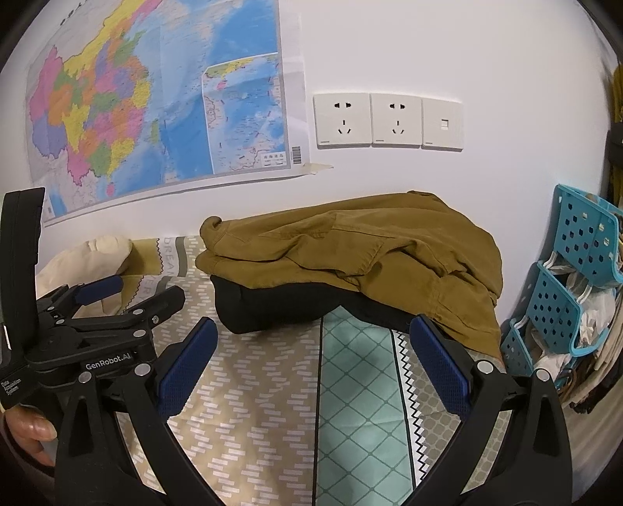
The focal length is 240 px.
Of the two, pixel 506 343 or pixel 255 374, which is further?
pixel 506 343

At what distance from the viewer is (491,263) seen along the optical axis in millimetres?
310

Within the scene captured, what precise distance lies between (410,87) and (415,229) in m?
0.229

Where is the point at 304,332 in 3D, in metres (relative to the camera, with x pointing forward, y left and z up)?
(0.272, 0.009, -0.089)

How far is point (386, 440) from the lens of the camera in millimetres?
157

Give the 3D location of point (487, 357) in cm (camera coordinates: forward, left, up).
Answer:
(20.6, -20.3, -11.8)

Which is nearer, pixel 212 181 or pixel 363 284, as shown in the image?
pixel 363 284

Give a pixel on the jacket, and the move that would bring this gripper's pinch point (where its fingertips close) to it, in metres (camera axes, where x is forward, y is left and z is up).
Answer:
(351, 249), offset (0.138, -0.042, 0.043)

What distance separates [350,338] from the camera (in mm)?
258

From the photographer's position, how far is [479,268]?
26.9cm

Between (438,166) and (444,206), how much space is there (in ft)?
0.225

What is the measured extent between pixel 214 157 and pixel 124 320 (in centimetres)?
33.0

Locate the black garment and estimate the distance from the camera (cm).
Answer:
[280, 304], 27.7 cm

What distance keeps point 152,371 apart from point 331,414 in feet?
0.585

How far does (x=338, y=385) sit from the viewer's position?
21.1cm

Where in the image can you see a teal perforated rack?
[570,299]

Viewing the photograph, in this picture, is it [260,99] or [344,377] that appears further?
[260,99]

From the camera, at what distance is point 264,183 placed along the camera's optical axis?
380 mm

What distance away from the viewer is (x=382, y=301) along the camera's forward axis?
252 mm

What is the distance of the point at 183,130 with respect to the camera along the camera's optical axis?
12.91 inches
